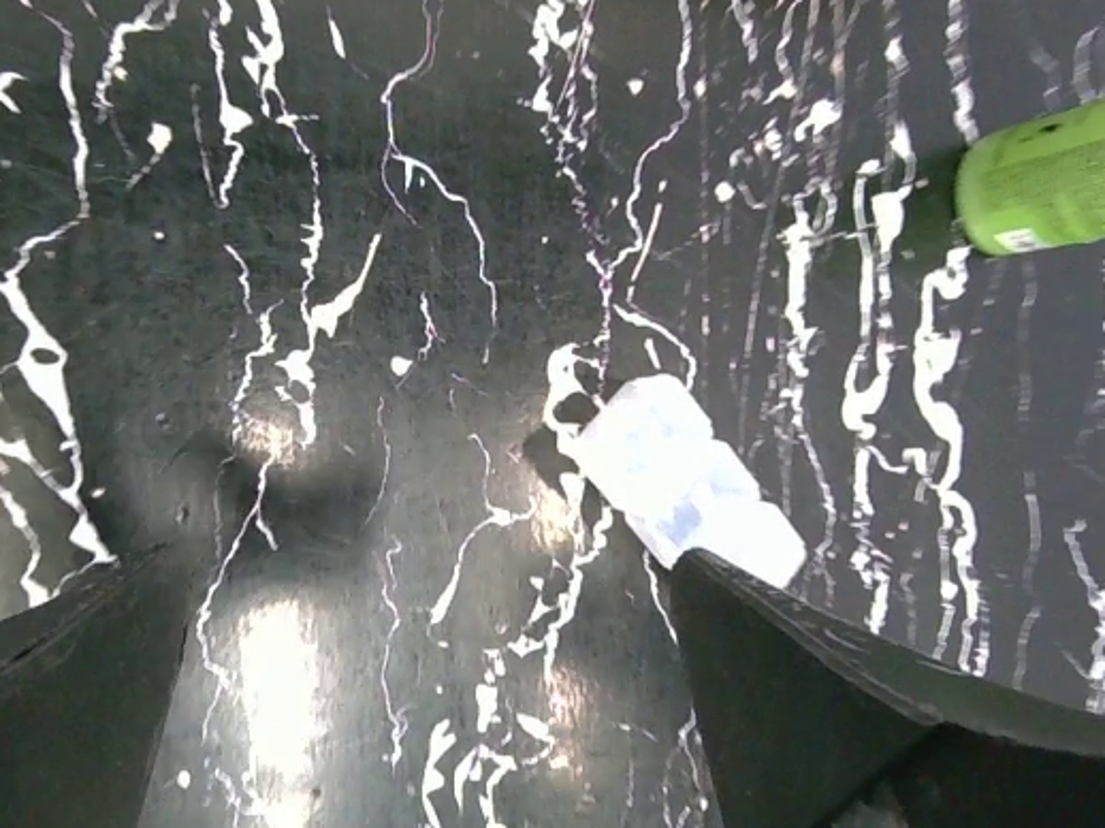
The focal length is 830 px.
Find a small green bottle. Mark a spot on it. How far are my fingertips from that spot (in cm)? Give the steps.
Where the fingertips would meet: at (429, 564), depth ≈ 14.9 cm
Small green bottle: at (1037, 186), depth ≈ 30.5 cm
Forward = object depth − fingertip depth = 30.5 − 14.9 = 15.6 cm
Right of the fingertips ≈ 22.3 cm
Down from the fingertips ≈ -11.9 cm
Straight-line distance = √(forward² + right² + down²) = √(15.6² + 22.3² + (-11.9)²) = 29.7 cm
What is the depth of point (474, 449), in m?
0.259
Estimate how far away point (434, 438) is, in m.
0.254
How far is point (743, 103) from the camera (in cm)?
29.2
